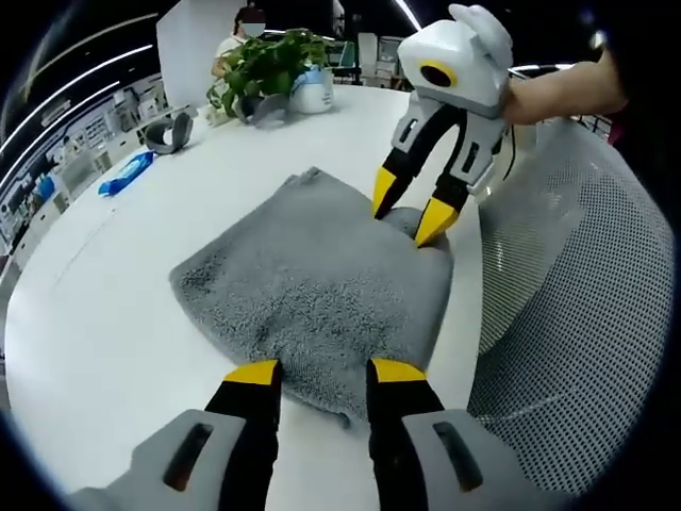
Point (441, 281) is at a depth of 16.1 cm.
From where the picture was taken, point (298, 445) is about 9.8 cm away.
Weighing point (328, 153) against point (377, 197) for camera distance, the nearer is point (377, 197).
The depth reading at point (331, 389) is 11.0 cm.
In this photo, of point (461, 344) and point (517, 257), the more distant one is point (517, 257).
